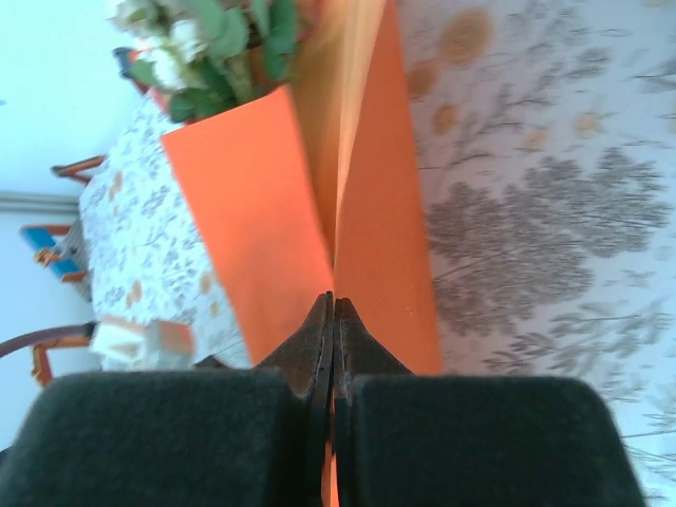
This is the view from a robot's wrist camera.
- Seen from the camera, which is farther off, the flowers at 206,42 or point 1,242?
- point 1,242
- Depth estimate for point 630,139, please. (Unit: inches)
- ~8.7 inches
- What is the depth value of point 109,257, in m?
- ~0.766 metres
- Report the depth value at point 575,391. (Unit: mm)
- ~33 millimetres
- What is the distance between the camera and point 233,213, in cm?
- ~38.0 centimetres
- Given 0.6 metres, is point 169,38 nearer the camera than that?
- yes
